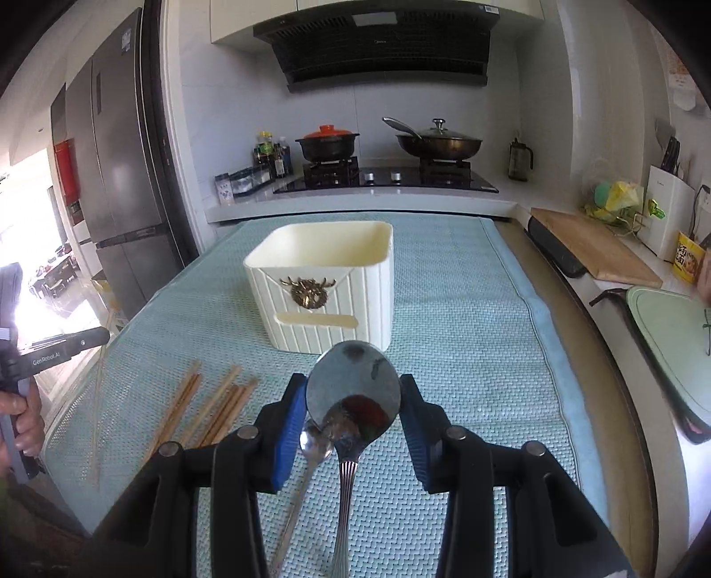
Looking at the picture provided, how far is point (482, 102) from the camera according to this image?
2.847 ft

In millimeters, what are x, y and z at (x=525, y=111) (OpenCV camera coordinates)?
(765, -864, 780)

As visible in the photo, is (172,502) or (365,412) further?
(365,412)

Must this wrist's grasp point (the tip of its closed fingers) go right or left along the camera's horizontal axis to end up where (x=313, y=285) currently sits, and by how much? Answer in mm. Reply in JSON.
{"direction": "left", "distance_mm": 38}

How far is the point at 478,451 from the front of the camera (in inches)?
2.50

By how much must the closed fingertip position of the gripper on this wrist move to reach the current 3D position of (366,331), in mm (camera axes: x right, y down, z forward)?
(16, -11, 168)

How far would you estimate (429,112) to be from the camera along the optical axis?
967 mm

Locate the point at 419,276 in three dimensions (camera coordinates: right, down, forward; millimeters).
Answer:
(120, -55, 466)

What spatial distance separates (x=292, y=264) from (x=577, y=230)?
22.72 inches

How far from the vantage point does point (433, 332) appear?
35.2 centimetres

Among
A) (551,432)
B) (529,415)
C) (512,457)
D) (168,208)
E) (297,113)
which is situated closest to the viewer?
(512,457)

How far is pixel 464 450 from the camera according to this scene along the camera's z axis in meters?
0.065

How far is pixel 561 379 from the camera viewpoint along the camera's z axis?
255 millimetres

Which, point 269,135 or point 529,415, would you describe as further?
point 269,135

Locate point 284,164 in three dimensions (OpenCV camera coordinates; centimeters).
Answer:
(-32.0, -68.2, 115.1)

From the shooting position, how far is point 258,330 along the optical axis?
389mm

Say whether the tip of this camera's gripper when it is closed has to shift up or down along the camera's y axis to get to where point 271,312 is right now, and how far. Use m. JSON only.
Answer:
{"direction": "up", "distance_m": 0.031}

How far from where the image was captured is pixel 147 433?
0.796 feet

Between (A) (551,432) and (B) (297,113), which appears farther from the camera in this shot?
(B) (297,113)

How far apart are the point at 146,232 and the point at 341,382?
1221 millimetres

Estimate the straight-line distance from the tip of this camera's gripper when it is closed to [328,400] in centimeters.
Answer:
2.8

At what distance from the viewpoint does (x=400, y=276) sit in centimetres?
47.3

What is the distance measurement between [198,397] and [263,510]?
0.559ft

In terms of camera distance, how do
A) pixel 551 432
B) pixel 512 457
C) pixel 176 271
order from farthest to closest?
1. pixel 176 271
2. pixel 551 432
3. pixel 512 457

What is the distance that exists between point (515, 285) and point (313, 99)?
1.219 meters

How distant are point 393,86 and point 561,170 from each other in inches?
31.28

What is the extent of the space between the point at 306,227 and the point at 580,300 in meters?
0.483
